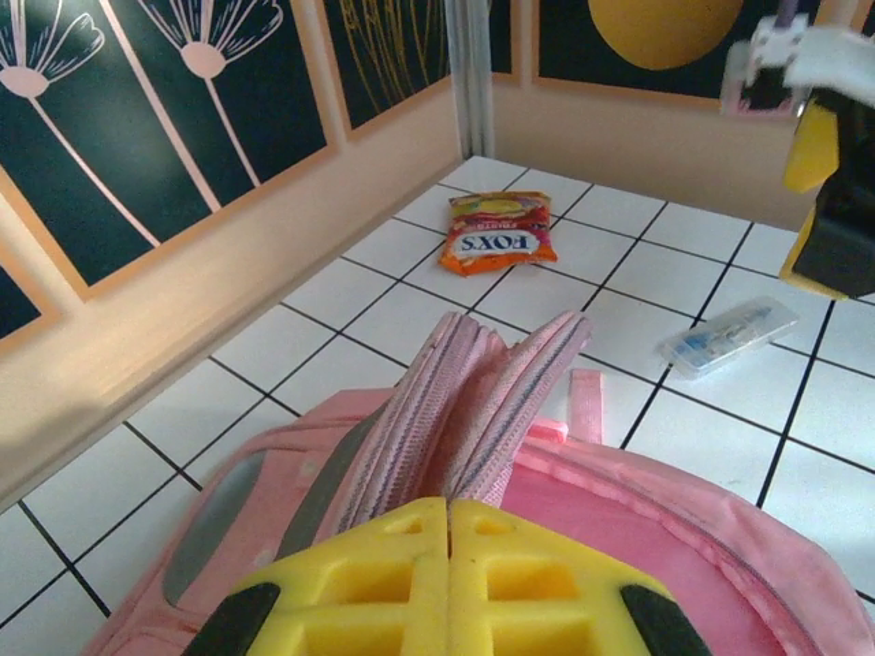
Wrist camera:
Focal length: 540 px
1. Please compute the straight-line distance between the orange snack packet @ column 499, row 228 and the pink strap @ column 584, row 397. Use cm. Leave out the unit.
23.3
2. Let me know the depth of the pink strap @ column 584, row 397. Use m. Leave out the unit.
0.473
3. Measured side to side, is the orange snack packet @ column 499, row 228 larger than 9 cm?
Yes.
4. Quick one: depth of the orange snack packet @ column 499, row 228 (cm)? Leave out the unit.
61.8
